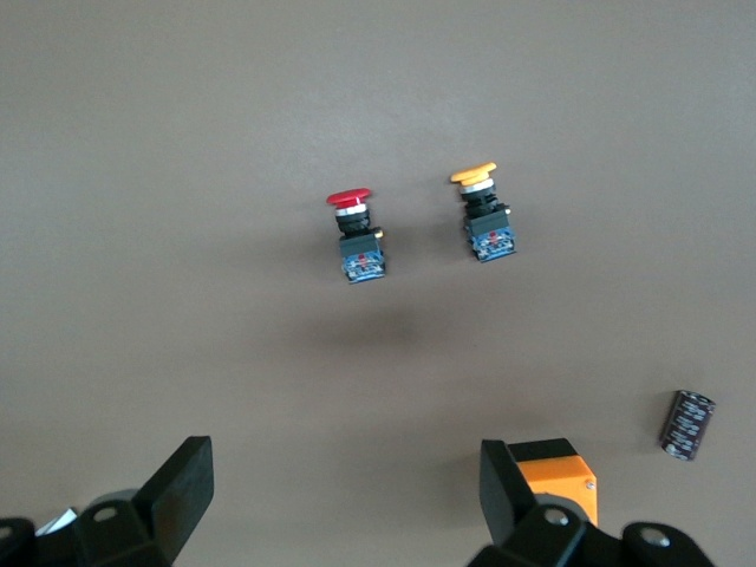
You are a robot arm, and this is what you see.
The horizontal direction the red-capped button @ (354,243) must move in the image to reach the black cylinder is right.
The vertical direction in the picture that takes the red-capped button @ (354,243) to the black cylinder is down.
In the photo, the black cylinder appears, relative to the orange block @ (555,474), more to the right.
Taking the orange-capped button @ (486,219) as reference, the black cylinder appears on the right side in the photo.
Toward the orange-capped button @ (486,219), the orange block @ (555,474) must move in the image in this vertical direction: up.
